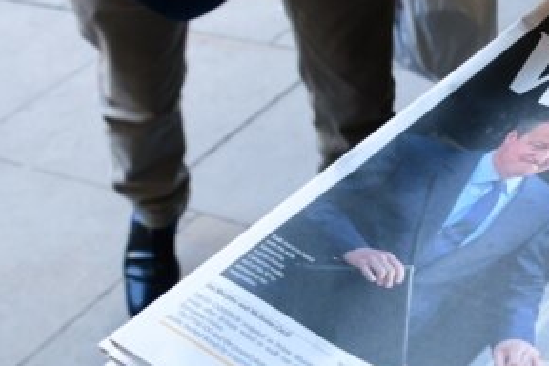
The shoe is roughly 0.09 metres across.
